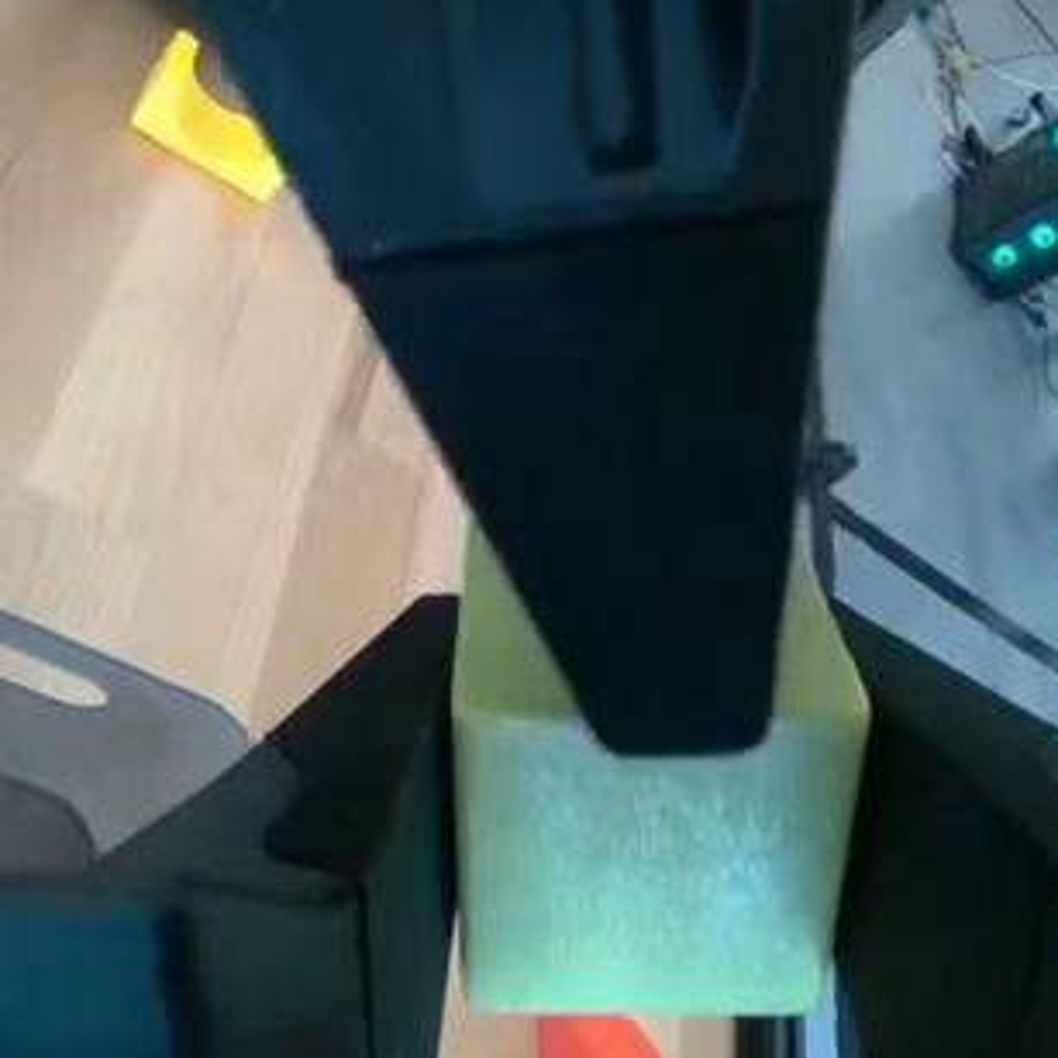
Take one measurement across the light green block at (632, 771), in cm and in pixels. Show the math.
Real span: about 3.0 cm
Opposite edges: (456, 771), (859, 771)
Span in pixels = 859 - 456 = 403 px
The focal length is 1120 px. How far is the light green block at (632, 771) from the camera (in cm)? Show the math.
Depth = focal length * real span / span in pixels = 1120 * 3.0 / 403 = 8.3 cm
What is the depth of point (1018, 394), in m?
3.351
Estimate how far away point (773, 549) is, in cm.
6.9
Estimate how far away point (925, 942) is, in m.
0.072
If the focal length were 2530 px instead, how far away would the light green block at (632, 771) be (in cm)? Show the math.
Depth = focal length * real span / span in pixels = 2530 * 3.0 / 403 = 18.8 cm
